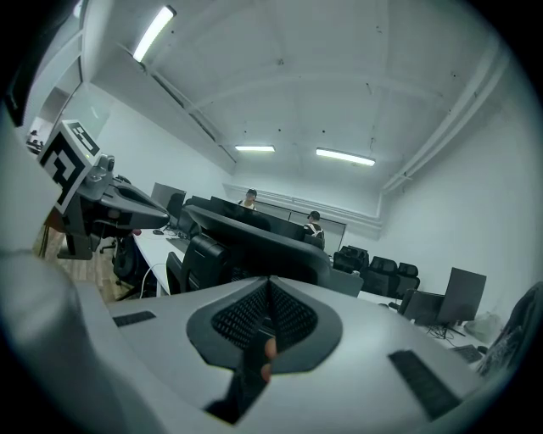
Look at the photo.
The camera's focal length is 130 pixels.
Prompt: How far is pixel column 249, row 101 from me, looking through this camera? I need it in centimetres. Digits only.
Response: 226

Prompt: Tell me the distance between pixel column 249, row 101 and pixel column 243, row 125. I need it in centimetres. Digits only.
Response: 88

Prompt: What distance separates pixel column 186, row 115 from the camera? I need it in centimetres. Digits only.
Response: 275

